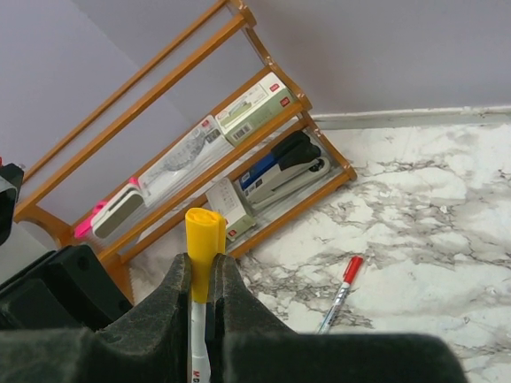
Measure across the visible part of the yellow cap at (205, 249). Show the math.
Physical span ≈ 3.2 cm
Endpoints: (205, 210), (205, 302)
Span in pixels = 302 − 210 = 92 px
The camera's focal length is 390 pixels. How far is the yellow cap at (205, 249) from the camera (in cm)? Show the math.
Depth = focal length × physical span / span in pixels = 390 × 3.2 / 92 = 13.6 cm
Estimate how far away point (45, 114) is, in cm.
73.6
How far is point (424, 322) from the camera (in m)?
0.46
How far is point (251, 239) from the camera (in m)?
0.65
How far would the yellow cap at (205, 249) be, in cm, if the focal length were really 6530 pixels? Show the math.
Depth = focal length × physical span / span in pixels = 6530 × 3.2 / 92 = 227.1 cm
